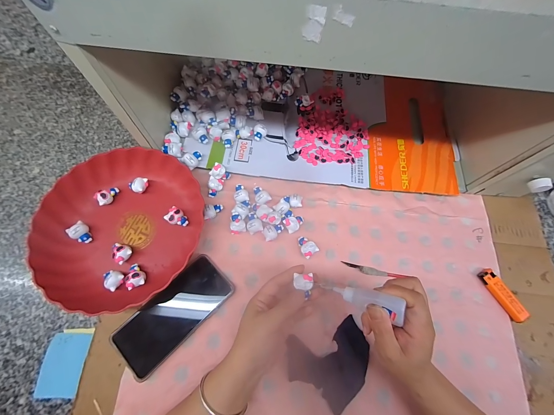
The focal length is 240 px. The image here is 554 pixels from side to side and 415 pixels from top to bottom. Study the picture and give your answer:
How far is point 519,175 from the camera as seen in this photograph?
0.39 metres

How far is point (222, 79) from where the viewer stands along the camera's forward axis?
0.47 m

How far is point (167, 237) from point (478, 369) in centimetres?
49.7

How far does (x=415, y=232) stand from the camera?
15.95 inches

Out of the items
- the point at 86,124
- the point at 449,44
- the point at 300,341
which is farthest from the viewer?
the point at 86,124

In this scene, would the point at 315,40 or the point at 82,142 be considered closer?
the point at 315,40

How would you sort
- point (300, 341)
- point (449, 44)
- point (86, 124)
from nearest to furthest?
point (449, 44) < point (300, 341) < point (86, 124)

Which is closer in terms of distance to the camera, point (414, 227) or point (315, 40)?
point (315, 40)

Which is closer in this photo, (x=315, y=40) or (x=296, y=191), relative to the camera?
(x=315, y=40)

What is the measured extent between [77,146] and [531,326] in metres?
0.82

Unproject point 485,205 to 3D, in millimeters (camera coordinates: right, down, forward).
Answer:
(384, -4, 434)

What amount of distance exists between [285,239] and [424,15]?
30.7 cm

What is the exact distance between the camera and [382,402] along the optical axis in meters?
0.32

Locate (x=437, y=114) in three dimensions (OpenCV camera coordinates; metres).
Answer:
(0.325, -0.189, 0.476)

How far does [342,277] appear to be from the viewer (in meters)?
0.37

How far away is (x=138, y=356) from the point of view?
1.028 ft

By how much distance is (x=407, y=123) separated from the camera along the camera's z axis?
471 millimetres

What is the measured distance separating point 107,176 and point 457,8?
19.20 inches

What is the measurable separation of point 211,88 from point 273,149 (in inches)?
6.30

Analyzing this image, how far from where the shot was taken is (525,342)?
0.35 m

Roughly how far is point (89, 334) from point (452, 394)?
1.520 feet

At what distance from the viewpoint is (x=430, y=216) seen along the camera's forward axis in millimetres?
417

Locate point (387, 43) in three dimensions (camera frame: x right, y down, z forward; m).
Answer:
(0.096, -0.142, 0.204)
